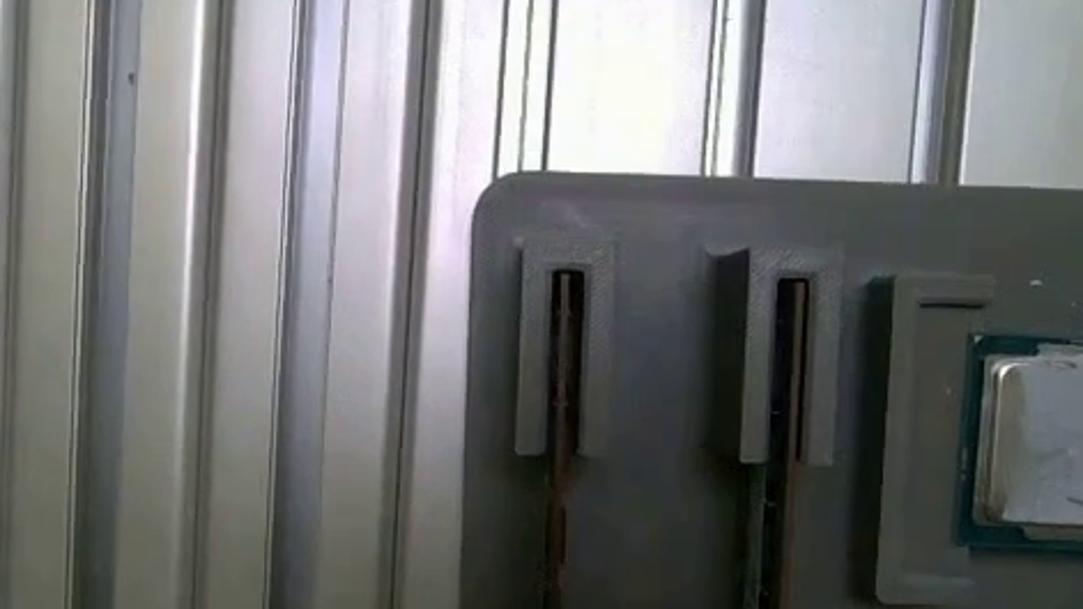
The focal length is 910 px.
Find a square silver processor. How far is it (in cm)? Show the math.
Position in the image: (1072, 419)
Edge pixels: (1064, 533), (1080, 350)
Size in pixels = √((1080 − 1064)² + (533 − 350)²) = 184 px
Actual size ≈ 3.2 cm
Depth = focal length × actual size / size in pixels = 910 × 3.2 / 184 = 15.8 cm
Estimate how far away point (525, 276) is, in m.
0.151
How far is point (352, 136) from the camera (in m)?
0.171
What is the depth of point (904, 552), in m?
0.159
